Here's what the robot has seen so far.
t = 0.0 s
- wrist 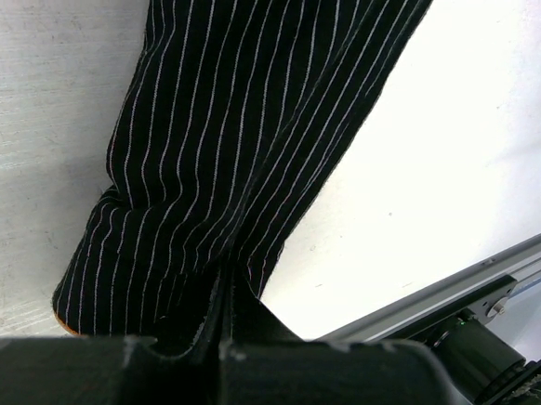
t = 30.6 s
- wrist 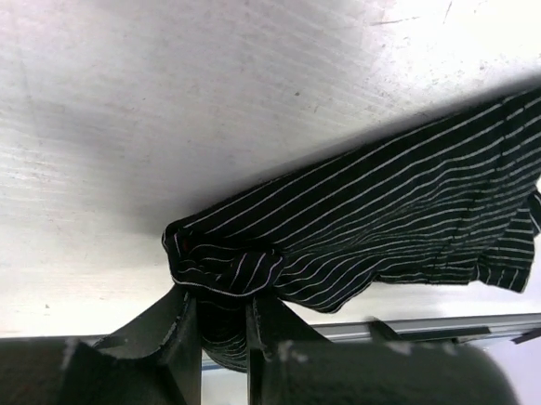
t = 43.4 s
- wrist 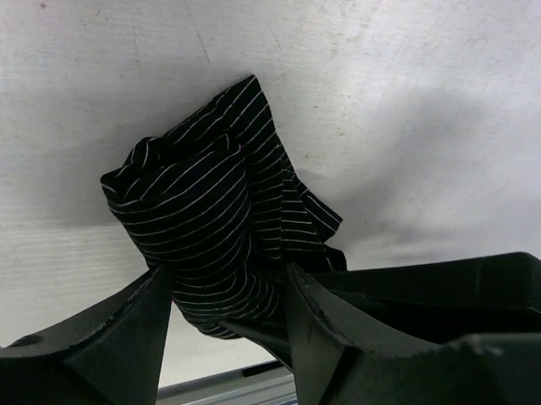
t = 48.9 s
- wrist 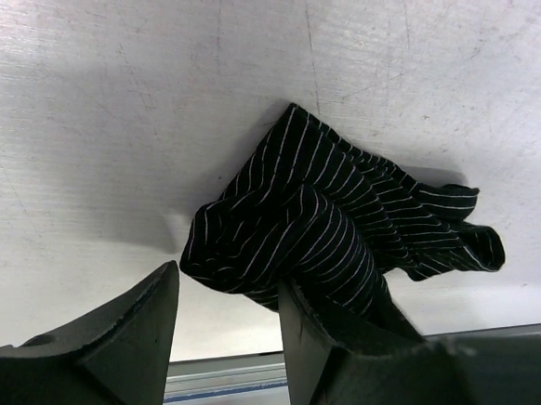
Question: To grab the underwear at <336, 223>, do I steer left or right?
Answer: Right!

